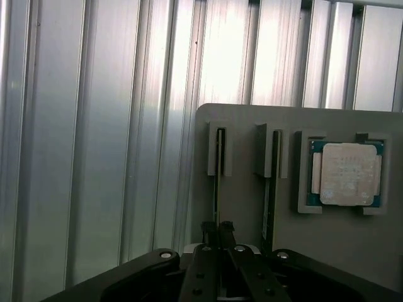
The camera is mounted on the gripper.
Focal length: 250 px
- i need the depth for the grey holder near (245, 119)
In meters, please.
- About 0.18 m from the camera.
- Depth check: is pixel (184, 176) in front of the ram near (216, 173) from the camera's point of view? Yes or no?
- no
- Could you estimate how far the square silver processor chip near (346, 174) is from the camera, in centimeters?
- That's 17 cm.
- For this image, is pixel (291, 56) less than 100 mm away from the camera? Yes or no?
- no
